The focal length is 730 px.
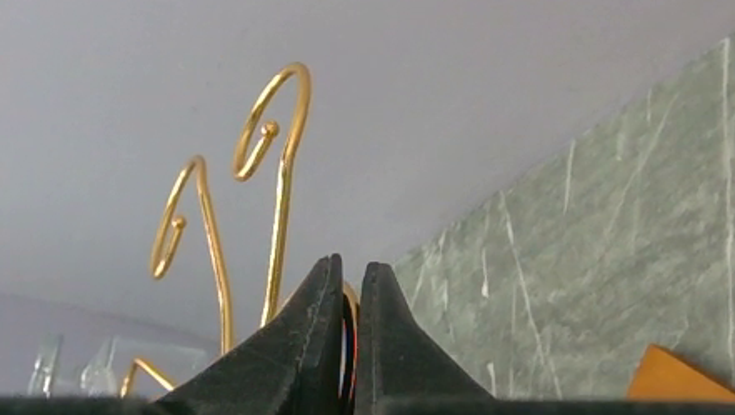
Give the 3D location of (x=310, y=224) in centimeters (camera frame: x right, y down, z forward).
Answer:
(-5.9, 1.7, 76.6)

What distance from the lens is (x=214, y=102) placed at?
1.980ft

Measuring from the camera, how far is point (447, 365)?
91mm

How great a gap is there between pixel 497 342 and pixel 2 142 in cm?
47.8

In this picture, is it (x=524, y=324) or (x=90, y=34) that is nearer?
(x=90, y=34)

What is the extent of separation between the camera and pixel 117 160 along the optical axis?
0.68m

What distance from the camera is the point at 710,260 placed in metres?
0.47

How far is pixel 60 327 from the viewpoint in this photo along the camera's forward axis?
3.165ft

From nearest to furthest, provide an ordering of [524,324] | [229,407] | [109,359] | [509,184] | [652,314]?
[229,407] → [652,314] → [109,359] → [524,324] → [509,184]

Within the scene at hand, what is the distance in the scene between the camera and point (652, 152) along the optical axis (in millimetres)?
534

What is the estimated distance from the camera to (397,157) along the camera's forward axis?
657 millimetres

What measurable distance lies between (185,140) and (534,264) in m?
0.32

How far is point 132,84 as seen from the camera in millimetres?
587

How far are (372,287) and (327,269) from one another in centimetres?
1.6

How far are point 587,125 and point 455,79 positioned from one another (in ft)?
0.41

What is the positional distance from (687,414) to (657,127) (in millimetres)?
550

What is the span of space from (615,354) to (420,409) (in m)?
0.52

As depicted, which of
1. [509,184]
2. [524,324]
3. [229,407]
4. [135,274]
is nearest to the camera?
[229,407]

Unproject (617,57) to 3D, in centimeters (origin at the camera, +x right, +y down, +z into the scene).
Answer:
(18.8, -11.2, 53.4)

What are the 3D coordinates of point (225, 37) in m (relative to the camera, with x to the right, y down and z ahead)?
(-0.105, -0.127, 0.538)

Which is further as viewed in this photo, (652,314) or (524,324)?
(524,324)

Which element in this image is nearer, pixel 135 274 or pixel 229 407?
pixel 229 407

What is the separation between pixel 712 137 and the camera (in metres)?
0.49
